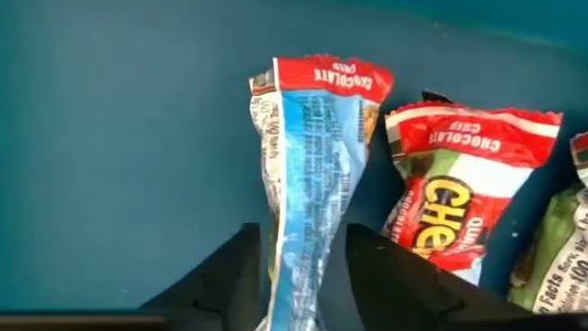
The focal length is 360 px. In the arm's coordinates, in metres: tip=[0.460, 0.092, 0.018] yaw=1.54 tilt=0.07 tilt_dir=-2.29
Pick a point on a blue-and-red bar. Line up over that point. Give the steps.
Blue-and-red bar: at (312, 174)
Spot straight below the gripper: (304, 236)
Offset right in the image: about 0.000 m
Offset up in the image: about 0.025 m
Image right, in the arm's axes = (cos(yaw), sin(yaw)) = (cos(1.54), sin(1.54)) = (0.031, 1.000)
Image up, in the arm's axes = (-sin(yaw), cos(yaw)) = (-1.000, 0.031)
Move = offset right * image right + offset up * image up = 0.000 * (0.031, 1.000) + 0.025 * (-1.000, 0.031) = (-0.025, 0.001) m
Target = tip + move = (0.460, 0.092) + (-0.025, 0.001) = (0.435, 0.093) m
Length of the move = sqrt((-0.025)^2 + 0.001^2) = 0.025 m
Lined up before moving (within 0.02 m)? 0.025 >= 0.02, so no
